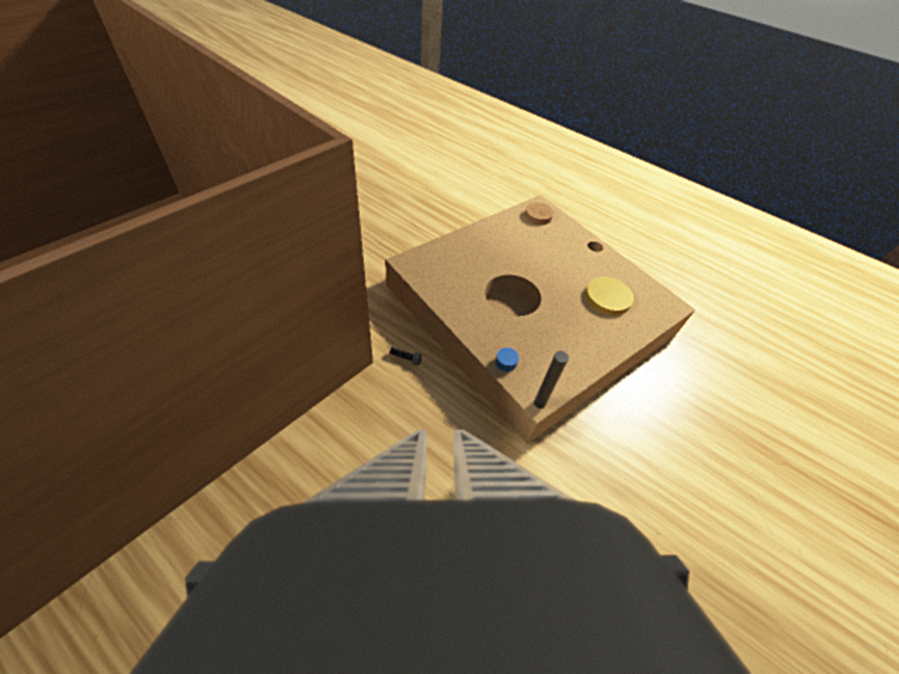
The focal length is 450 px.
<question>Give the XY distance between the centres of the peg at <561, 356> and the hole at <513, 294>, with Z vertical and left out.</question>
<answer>3.9in.</answer>
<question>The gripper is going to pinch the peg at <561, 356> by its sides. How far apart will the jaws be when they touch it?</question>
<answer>0.3in.</answer>
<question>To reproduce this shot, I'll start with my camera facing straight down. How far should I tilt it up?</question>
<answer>39°.</answer>
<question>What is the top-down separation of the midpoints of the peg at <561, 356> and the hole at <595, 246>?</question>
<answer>7.0in.</answer>
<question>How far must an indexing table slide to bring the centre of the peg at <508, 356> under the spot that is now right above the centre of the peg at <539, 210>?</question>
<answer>6.9in.</answer>
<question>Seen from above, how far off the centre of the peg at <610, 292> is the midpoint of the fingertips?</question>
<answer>8.8in.</answer>
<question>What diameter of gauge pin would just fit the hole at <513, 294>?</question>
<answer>1.8in.</answer>
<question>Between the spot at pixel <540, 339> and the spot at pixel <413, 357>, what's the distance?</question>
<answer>3.7in.</answer>
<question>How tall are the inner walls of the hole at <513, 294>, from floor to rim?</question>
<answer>0.8in.</answer>
